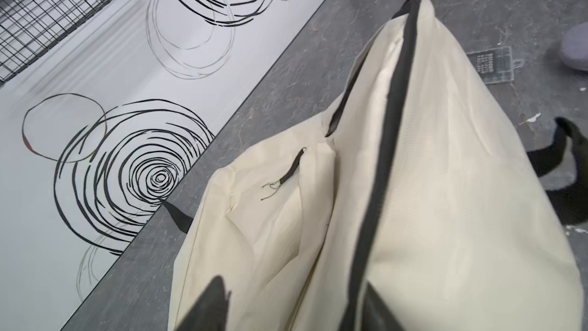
Side of the cream backpack at pixel 376,234 with respect to the end effector: left or right?
1. right
2. left
1
How much distance separates the camera from the cream backpack at pixel 376,234?
1. 9.0 inches
2. 4.1 inches
2
